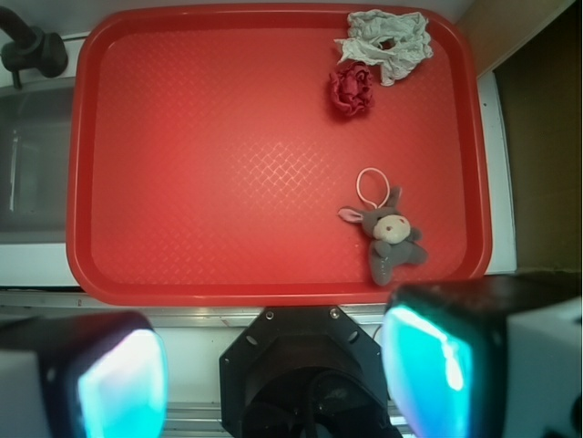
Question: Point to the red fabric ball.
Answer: (352,91)

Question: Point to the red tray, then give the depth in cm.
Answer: (228,164), 29.5 cm

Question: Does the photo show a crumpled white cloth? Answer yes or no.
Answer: Yes.

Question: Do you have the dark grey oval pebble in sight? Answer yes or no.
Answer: No.

